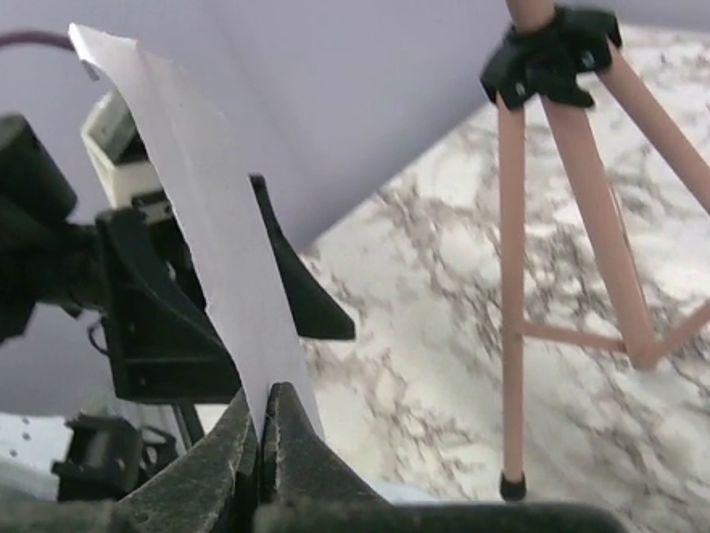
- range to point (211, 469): 87 millimeters.
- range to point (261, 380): 137 millimeters.
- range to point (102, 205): 745 millimeters.
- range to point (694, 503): 424 millimeters.
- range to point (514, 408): 428 millimeters.
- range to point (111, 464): 537 millimeters.
